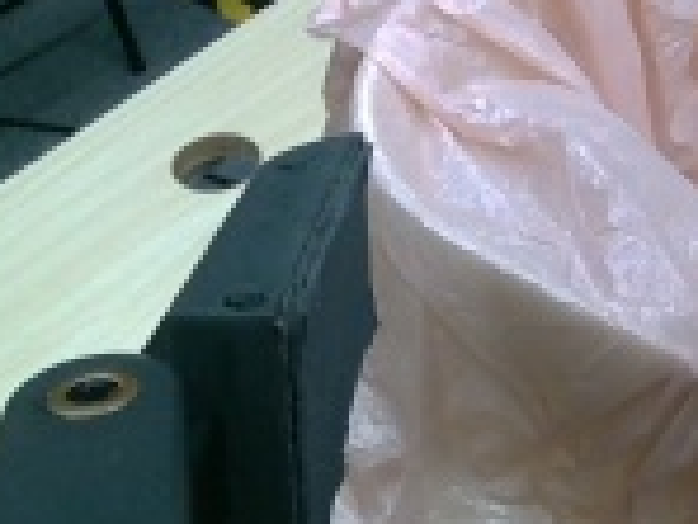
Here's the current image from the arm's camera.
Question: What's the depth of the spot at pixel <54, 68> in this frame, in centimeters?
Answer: That's 173.6 cm.

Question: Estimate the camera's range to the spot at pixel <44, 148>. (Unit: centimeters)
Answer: Depth: 160.2 cm.

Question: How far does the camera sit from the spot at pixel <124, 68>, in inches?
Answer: Maybe 68.0 in.

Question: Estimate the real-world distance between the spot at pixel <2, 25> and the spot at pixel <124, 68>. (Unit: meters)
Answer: Looks like 0.265 m.

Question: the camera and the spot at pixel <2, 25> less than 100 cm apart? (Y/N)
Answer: N

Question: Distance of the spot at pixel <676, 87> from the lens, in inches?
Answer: The spot at pixel <676, 87> sits about 7.7 in away.

